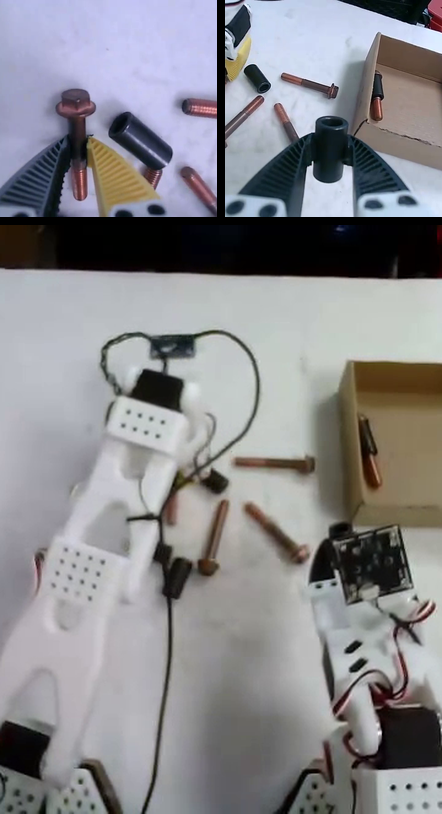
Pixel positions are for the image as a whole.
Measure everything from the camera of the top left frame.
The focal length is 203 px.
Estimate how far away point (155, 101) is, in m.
0.122
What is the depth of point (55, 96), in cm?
11.8
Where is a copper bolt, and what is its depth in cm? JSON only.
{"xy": [75, 104], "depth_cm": 10.3}
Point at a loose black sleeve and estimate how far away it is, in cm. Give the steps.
Location: (140, 141)
Edges: (114, 120), (168, 162)
Size in pixels = sqrt((168 - 114)**2 + (162 - 120)**2) = 68 px
Actual size ~ 3.9 cm
Depth = focal length * actual size / size in pixels = 203 * 3.9 / 68 = 11.6 cm
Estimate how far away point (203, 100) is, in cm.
11.7
